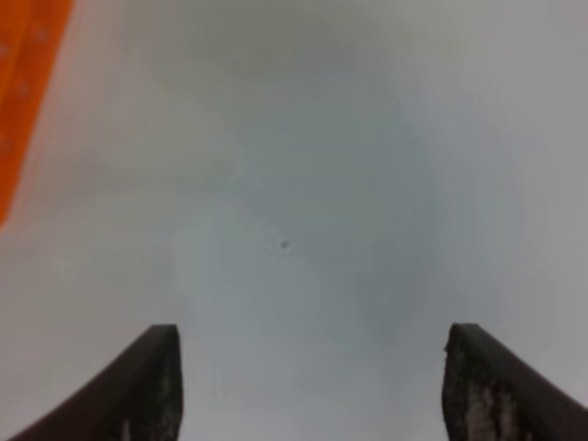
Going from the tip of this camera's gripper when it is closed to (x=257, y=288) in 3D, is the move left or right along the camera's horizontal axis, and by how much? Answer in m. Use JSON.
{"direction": "left", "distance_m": 0.025}

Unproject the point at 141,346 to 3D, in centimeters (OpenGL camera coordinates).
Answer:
(-3.0, -2.4, -10.8)

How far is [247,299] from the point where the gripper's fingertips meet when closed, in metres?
0.212

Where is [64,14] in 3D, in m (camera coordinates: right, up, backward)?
(-0.124, 0.111, -0.304)

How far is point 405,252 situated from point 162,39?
0.207m

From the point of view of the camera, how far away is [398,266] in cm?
34.6

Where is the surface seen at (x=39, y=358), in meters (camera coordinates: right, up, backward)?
(-0.139, -0.075, -0.307)

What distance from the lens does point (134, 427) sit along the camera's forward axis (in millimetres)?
91

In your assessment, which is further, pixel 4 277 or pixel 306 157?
pixel 306 157

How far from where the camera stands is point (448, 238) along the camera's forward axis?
0.355m

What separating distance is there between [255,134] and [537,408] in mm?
290

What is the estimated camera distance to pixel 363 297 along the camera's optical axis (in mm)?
338

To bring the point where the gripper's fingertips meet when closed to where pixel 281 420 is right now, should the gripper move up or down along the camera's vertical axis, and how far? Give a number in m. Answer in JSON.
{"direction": "down", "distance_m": 0.082}

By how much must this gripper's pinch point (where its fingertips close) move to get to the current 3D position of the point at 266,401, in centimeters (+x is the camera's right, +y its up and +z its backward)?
(-1.9, -7.2, -19.6)

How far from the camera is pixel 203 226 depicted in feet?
1.104

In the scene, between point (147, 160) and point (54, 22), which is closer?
point (54, 22)

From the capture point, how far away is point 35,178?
331 millimetres

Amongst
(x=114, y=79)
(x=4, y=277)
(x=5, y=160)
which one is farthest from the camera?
(x=114, y=79)

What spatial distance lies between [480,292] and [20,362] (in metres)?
0.269

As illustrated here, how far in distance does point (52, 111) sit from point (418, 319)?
254 mm

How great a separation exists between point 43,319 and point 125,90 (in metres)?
0.145

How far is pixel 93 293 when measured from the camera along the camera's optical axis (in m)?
0.319

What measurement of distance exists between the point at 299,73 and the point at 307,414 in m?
0.213

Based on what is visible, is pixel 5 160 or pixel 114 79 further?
pixel 114 79

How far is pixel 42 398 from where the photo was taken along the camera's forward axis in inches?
11.90

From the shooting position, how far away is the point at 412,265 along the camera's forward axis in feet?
1.138

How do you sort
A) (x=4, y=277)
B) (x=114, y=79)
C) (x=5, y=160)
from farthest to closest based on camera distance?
(x=114, y=79), (x=4, y=277), (x=5, y=160)
